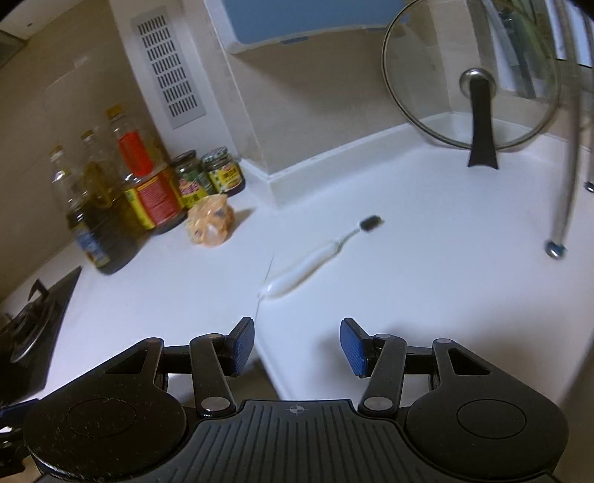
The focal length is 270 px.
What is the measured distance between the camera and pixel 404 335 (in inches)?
8.39

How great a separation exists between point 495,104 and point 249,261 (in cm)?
58.1

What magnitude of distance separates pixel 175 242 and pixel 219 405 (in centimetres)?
48.6

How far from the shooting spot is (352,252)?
0.32 meters

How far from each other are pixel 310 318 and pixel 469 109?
584mm

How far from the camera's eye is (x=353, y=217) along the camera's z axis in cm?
37.2

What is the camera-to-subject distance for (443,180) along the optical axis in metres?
0.39

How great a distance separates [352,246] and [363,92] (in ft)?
0.99

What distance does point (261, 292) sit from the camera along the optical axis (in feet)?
0.99

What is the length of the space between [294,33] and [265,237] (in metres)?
0.29

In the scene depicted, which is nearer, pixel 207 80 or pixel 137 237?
pixel 207 80

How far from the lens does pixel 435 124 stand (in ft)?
1.62

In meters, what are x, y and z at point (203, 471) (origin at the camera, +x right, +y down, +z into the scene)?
(-0.016, 0.038, 0.036)

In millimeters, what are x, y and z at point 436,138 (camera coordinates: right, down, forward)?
(289, -241, 468)

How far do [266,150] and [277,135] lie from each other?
29 mm

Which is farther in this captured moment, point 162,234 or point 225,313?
point 162,234

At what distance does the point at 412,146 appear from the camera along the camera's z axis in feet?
1.63

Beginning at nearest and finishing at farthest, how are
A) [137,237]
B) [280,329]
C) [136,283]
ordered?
[280,329] < [136,283] < [137,237]

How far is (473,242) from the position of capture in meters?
0.27

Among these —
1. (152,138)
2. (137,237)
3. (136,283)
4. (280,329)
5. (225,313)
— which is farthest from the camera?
(137,237)

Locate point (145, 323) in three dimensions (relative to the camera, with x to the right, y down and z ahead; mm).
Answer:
(-200, 90, 328)

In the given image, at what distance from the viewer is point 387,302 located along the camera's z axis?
0.25 meters

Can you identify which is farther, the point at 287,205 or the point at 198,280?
the point at 287,205
